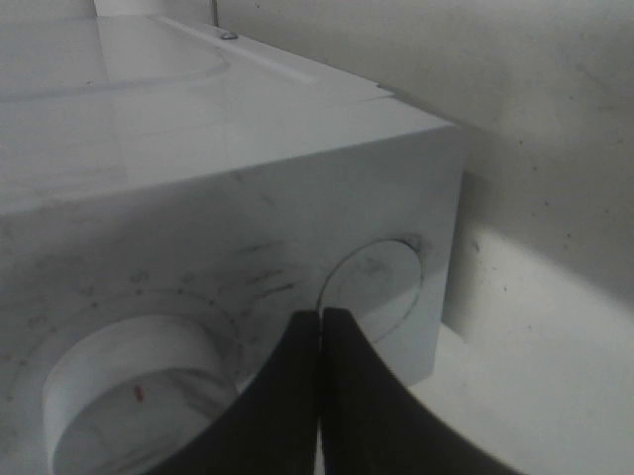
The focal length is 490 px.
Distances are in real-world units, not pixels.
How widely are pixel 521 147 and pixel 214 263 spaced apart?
0.087 meters

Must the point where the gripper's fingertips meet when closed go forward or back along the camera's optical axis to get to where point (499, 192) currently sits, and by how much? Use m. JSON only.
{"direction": "forward", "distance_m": 0.024}

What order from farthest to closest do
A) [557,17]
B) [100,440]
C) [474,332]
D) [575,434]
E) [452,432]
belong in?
1. [474,332]
2. [575,434]
3. [557,17]
4. [100,440]
5. [452,432]

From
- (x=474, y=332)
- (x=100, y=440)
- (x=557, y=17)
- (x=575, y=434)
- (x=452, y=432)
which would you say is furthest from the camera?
(x=474, y=332)

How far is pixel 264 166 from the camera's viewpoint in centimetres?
10.6

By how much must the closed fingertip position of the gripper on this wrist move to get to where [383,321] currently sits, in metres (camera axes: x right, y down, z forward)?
(0.019, -0.001, 0.023)

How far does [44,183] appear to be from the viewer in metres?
0.094

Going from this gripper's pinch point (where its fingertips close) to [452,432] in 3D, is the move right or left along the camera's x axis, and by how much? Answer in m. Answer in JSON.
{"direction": "right", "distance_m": 0.019}

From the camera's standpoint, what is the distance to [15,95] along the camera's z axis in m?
0.147

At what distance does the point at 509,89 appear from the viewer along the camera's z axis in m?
0.134

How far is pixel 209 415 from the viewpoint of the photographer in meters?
0.104

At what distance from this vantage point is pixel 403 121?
0.129 m

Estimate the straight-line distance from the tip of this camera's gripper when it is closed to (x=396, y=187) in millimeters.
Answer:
44

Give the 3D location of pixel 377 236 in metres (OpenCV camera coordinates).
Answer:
(0.016, 0.005, 0.129)

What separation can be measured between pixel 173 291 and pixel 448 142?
0.078 meters

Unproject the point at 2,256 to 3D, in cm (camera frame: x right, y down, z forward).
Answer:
(-5.5, 0.7, 8.8)

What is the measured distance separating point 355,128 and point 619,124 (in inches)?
2.32

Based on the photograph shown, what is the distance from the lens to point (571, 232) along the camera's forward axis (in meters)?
0.127

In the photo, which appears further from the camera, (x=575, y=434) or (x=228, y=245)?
(x=575, y=434)

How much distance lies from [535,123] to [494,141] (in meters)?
0.014

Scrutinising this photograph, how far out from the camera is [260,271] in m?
0.115

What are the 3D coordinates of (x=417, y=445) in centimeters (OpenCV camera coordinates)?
(1.3, 3.0, 6.5)

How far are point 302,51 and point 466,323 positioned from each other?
143 mm

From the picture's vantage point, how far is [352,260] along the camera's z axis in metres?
0.128

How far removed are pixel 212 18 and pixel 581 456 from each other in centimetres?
31.3

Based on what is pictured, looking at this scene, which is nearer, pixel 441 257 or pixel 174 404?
pixel 174 404

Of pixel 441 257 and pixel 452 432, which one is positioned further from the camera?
pixel 441 257
